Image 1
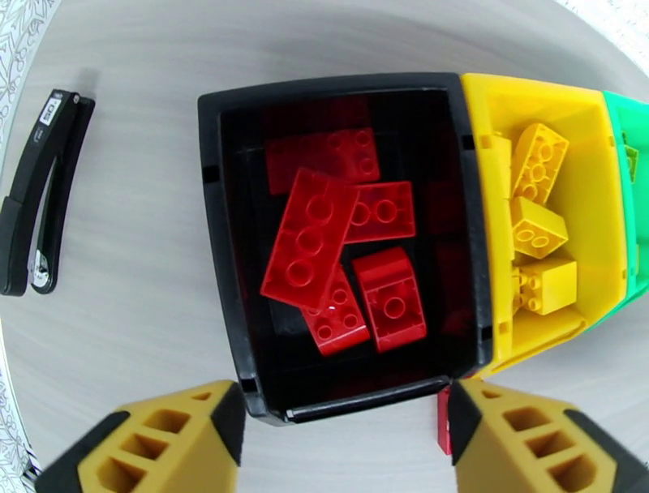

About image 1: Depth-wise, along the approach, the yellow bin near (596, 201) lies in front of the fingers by 11 cm.
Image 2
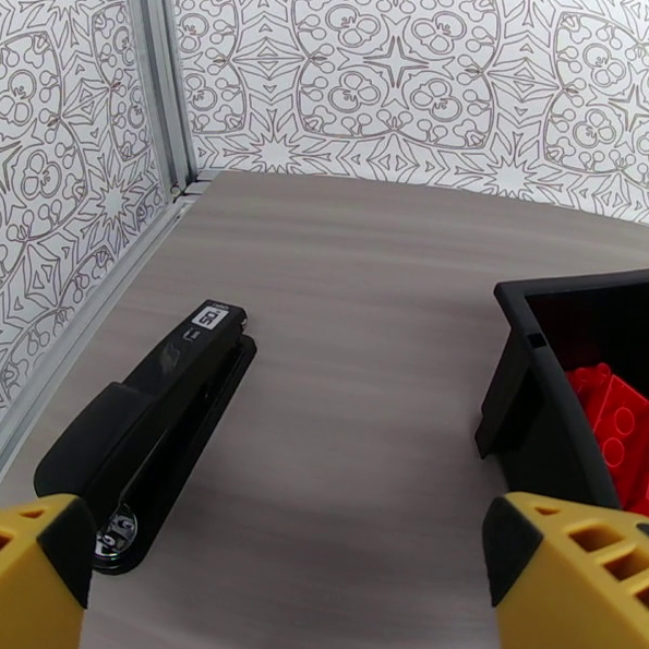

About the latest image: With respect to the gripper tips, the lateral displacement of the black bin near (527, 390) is 10 cm right.
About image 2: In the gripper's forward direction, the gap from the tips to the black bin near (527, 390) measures 7 cm.
